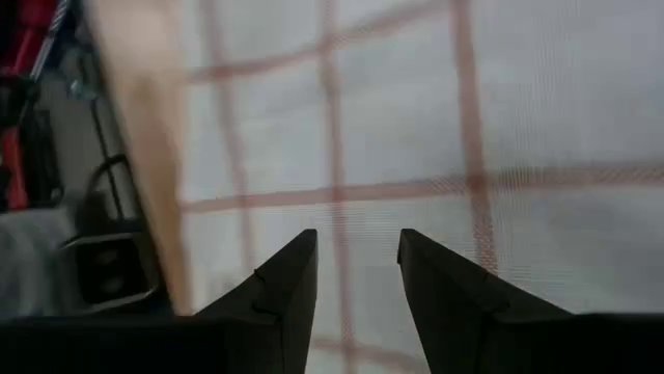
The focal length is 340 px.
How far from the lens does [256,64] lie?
176 millimetres

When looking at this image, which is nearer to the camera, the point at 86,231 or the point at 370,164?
the point at 370,164

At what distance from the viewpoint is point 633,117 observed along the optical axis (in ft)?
0.293

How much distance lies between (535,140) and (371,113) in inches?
2.33

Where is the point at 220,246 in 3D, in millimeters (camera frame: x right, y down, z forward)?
(-64, 34, 196)

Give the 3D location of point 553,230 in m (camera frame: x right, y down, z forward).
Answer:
(0.067, 0.013, 0.100)

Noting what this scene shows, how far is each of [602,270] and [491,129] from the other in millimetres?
51

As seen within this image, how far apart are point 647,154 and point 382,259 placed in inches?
3.41

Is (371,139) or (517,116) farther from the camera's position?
(371,139)

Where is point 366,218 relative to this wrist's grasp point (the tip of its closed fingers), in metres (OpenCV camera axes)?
(0.005, -0.006, 0.029)

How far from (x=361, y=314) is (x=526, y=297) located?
8.6 cm

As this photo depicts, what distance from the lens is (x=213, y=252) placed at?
200 millimetres

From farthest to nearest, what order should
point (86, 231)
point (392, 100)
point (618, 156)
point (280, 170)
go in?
point (86, 231)
point (280, 170)
point (392, 100)
point (618, 156)

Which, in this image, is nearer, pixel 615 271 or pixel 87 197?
pixel 615 271

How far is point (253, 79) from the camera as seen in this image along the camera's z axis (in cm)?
17.7

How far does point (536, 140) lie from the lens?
102 mm

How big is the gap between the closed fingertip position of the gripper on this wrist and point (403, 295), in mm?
35

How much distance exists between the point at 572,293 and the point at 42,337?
0.120 m

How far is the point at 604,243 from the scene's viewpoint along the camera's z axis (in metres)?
0.093

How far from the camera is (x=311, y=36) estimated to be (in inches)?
6.06

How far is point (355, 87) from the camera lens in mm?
140

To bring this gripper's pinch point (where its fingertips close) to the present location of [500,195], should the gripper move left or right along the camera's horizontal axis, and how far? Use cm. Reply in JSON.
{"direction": "right", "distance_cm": 4.5}

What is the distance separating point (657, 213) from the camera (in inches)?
3.41

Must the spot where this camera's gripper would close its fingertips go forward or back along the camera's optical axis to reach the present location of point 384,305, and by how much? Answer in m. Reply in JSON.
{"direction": "forward", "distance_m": 0.025}

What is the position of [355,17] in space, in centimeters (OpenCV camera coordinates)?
(1.1, -7.1, 14.0)

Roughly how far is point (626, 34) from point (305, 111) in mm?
113

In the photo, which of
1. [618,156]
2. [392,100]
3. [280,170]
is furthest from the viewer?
[280,170]
